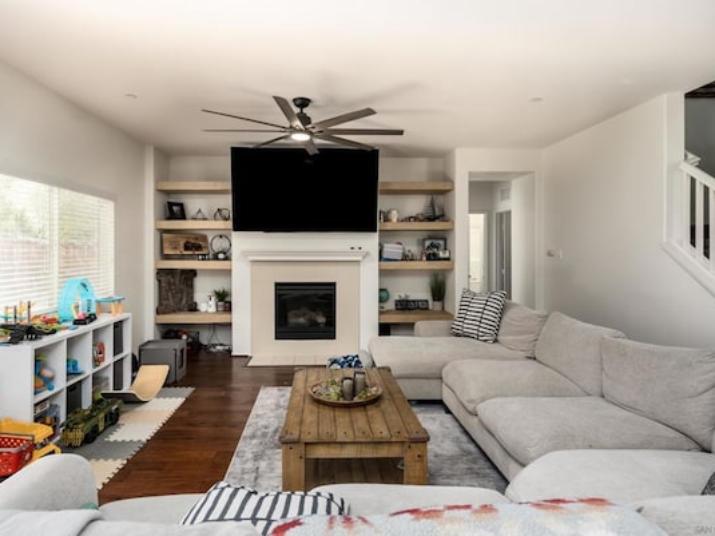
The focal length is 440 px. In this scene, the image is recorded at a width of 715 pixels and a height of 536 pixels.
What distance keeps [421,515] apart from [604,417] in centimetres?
199

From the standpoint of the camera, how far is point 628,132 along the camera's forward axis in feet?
13.7

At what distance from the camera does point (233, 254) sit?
5386 mm

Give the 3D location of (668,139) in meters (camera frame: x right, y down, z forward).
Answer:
(2.57, -1.06, 3.75)

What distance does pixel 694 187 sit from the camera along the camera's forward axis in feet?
13.3

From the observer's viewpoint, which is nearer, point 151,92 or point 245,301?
point 151,92

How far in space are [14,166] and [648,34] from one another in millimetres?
4218

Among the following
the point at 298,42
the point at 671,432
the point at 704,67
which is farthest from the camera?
the point at 704,67

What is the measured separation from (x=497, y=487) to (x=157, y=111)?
13.3 ft

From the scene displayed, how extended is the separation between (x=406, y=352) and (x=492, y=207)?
15.8ft

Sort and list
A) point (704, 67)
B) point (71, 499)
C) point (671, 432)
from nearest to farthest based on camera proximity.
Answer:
point (71, 499) → point (671, 432) → point (704, 67)

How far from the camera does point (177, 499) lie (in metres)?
1.50

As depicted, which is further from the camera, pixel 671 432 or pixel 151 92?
pixel 151 92

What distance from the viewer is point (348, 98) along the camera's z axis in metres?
3.69

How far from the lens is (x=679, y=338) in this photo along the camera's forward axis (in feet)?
11.9

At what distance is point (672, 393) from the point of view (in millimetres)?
2204

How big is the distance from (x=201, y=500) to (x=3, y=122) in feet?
9.87

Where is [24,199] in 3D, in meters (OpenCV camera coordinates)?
(-2.49, -0.51, 3.12)

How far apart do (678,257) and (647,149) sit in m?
1.01

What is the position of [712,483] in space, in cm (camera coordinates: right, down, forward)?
(113, 69, 145)

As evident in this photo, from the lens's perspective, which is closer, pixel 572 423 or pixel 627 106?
pixel 572 423

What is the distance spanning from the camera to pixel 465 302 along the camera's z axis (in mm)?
4454

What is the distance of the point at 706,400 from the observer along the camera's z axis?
208 centimetres
